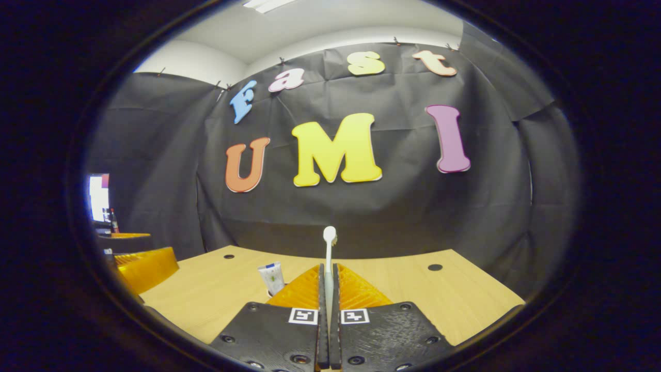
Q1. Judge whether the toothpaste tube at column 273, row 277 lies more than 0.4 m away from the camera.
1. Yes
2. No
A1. 2

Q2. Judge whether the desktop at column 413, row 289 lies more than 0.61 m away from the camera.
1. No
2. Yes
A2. 1

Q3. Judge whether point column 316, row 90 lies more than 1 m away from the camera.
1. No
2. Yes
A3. 1

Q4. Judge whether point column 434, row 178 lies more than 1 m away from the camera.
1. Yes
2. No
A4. 2

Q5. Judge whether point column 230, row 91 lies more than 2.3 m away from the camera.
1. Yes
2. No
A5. 2

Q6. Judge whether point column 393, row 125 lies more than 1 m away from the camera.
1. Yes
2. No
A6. 2

